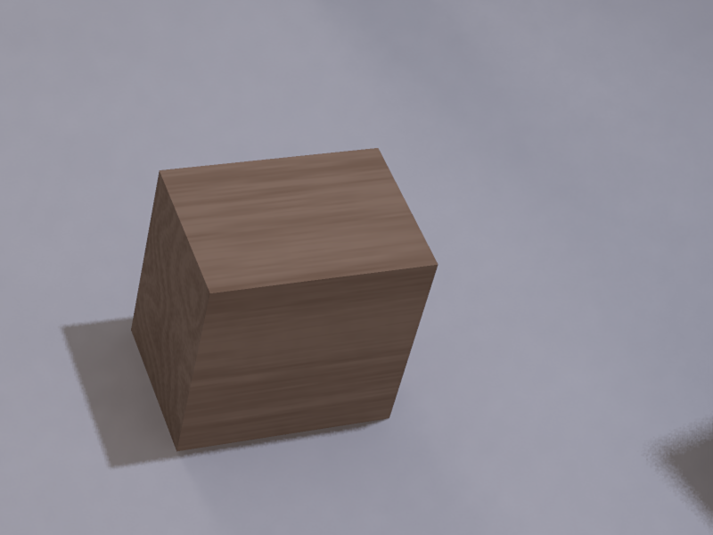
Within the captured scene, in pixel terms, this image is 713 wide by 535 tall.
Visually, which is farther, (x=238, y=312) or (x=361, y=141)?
(x=361, y=141)

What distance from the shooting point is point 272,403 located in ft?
1.920

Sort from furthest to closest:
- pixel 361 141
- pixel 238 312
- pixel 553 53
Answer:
pixel 553 53, pixel 361 141, pixel 238 312

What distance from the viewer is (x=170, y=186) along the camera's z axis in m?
0.567

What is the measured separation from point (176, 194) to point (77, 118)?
0.121 meters

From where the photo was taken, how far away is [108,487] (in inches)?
22.54

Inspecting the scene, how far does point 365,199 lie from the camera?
1.898 ft

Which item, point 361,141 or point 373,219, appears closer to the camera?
point 373,219

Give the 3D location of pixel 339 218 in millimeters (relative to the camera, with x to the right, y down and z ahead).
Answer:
(-5, -13, 571)

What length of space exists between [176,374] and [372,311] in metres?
0.057

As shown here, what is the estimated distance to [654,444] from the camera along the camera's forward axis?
62.4 cm

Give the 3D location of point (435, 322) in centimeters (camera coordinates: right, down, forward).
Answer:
(2.4, 1.7, 64.2)

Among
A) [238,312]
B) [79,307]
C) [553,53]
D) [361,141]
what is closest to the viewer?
[238,312]

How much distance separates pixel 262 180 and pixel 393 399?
0.078m

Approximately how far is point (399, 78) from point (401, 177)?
5.1 cm

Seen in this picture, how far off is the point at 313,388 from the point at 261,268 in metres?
0.050

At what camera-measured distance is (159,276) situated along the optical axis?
0.581 metres

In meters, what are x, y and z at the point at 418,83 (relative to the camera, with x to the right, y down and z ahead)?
(0.021, -0.063, 0.721)

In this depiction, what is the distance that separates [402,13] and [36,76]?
0.139 meters

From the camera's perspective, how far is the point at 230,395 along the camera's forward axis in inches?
22.67

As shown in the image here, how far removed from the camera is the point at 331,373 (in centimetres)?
58.5

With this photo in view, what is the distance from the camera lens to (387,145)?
27.37 inches
